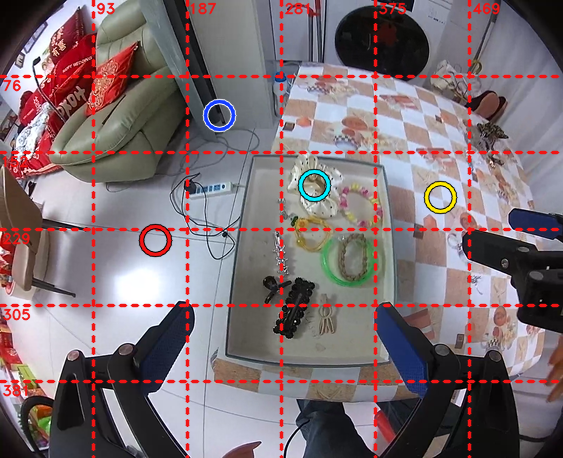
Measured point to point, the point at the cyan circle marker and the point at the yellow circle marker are 246 millimeters apart.
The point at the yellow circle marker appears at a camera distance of 323 millimeters.
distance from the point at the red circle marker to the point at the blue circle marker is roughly 739 millimeters
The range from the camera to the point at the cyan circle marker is 312 millimeters.
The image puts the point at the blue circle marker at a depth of 1001 millimeters.
